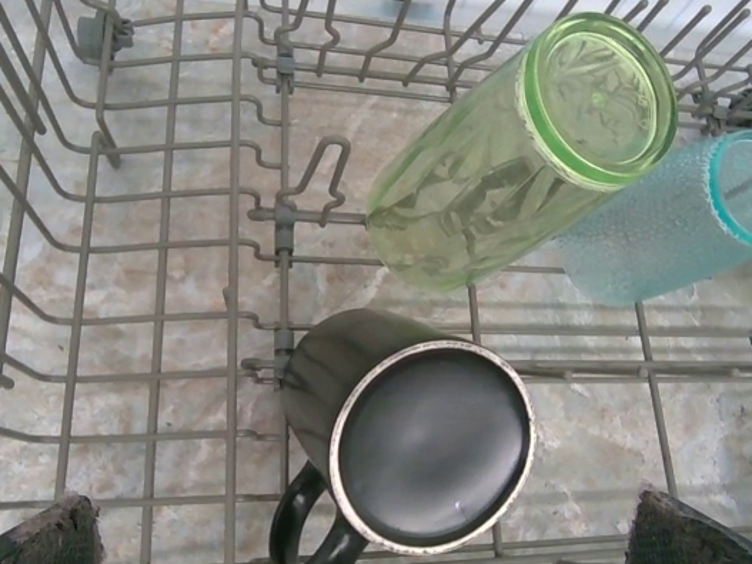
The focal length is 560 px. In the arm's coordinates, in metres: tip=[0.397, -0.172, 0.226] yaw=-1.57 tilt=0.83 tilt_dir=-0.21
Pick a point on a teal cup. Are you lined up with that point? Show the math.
Teal cup: at (681, 217)
Going straight down, the gripper lands at: (283, 523)
Gap right in the picture ~ 0.171 m
Gap up in the picture ~ 0.133 m
Picture right, in the arm's axes = (cos(yaw), sin(yaw)) = (cos(-1.57), sin(-1.57)) = (0.001, -1.000)
Picture up, in the arm's axes = (-sin(yaw), cos(yaw)) = (1.000, 0.001)
Move = gap right * picture right + gap up * picture up = 0.171 * (0.001, -1.000) + 0.133 * (1.000, 0.001) = (0.133, -0.171) m
Target = tip + move = (0.397, -0.172) + (0.133, -0.171) = (0.530, -0.343) m
Distance to move = sqrt(0.133**2 + (-0.171)**2) = 0.217 m
Lined up (within 0.02 m)? 0.217 >= 0.02, so no
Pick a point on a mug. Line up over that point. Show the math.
Mug: at (431, 447)
Going straight down, the gripper lands at: (283, 523)
Gap right in the picture ~ 0.046 m
Gap up in the picture ~ 0.026 m
Picture right, in the arm's axes = (cos(yaw), sin(yaw)) = (cos(-1.57), sin(-1.57)) = (0.001, -1.000)
Picture up, in the arm's axes = (-sin(yaw), cos(yaw)) = (1.000, 0.001)
Move = gap right * picture right + gap up * picture up = 0.046 * (0.001, -1.000) + 0.026 * (1.000, 0.001) = (0.026, -0.046) m
Target = tip + move = (0.397, -0.172) + (0.026, -0.046) = (0.423, -0.218) m
Distance to move = sqrt(0.026**2 + (-0.046)**2) = 0.053 m
Already lined up (within 0.02 m)? 0.053 >= 0.02, so no
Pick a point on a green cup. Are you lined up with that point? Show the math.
Green cup: at (531, 153)
Going straight down, the gripper lands at: (283, 523)
Gap right in the picture ~ 0.070 m
Gap up in the picture ~ 0.121 m
Picture right, in the arm's axes = (cos(yaw), sin(yaw)) = (cos(-1.57), sin(-1.57)) = (0.001, -1.000)
Picture up, in the arm's axes = (-sin(yaw), cos(yaw)) = (1.000, 0.001)
Move = gap right * picture right + gap up * picture up = 0.070 * (0.001, -1.000) + 0.121 * (1.000, 0.001) = (0.121, -0.070) m
Target = tip + move = (0.397, -0.172) + (0.121, -0.070) = (0.518, -0.242) m
Distance to move = sqrt(0.121**2 + (-0.070)**2) = 0.140 m
Lined up (within 0.02 m)? 0.140 >= 0.02, so no
